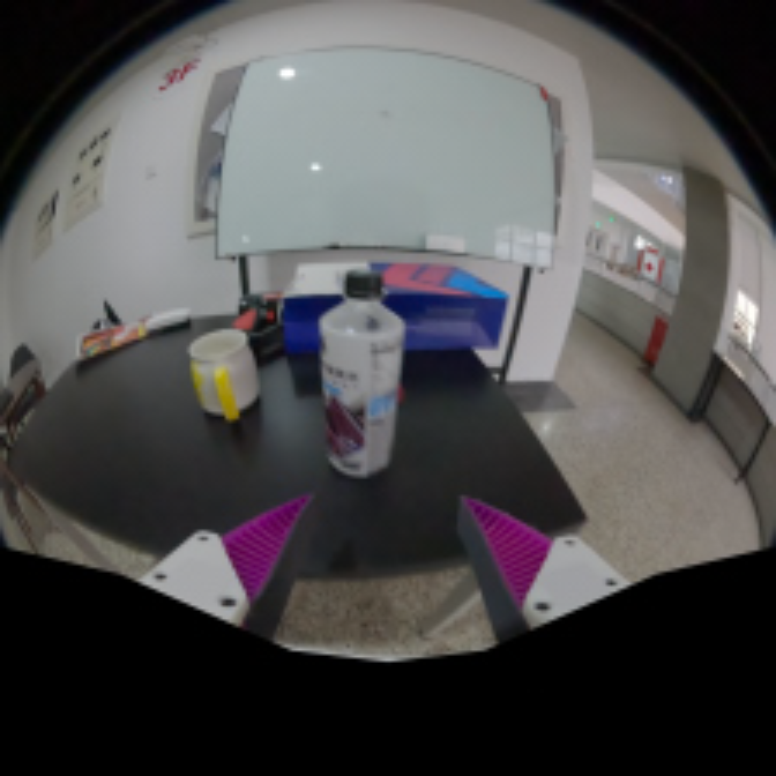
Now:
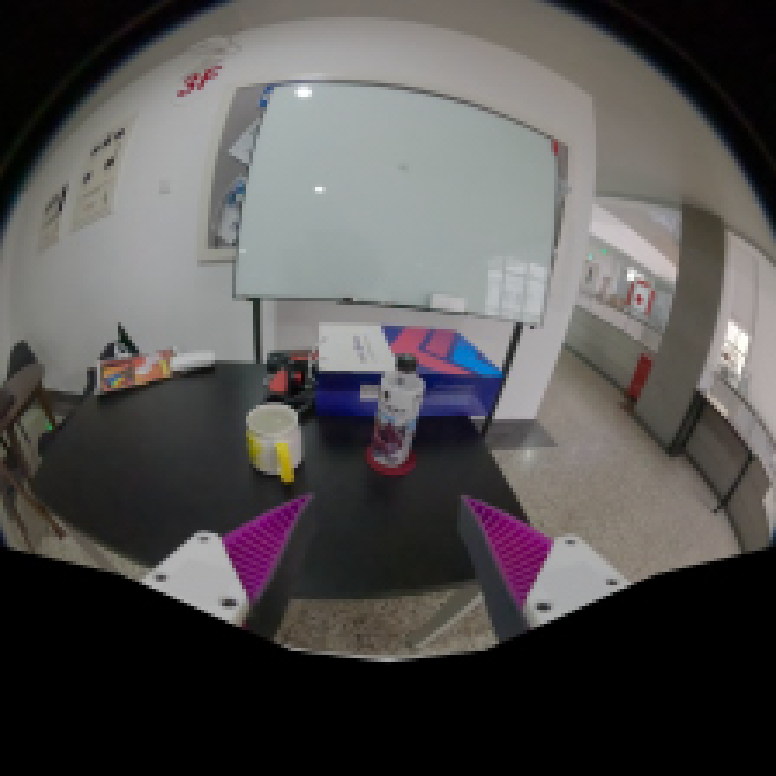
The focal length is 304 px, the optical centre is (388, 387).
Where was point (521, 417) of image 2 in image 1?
[537, 379]
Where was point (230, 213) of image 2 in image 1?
[214, 184]
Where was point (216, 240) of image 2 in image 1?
[203, 213]
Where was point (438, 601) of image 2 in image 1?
[453, 580]
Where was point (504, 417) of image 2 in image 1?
[518, 379]
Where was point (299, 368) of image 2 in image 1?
[272, 307]
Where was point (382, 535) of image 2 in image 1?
[348, 484]
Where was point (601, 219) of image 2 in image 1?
[602, 184]
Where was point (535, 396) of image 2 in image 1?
[550, 357]
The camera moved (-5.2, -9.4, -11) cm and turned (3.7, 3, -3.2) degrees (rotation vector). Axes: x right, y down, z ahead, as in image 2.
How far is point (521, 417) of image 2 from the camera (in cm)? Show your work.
In image 1: (537, 379)
Lens distortion: too large to triangulate
Depth by eye ≈ 203.9 cm
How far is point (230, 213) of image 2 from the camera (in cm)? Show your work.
In image 1: (214, 184)
Lens distortion: too large to triangulate
Depth by eye ≈ 111.0 cm
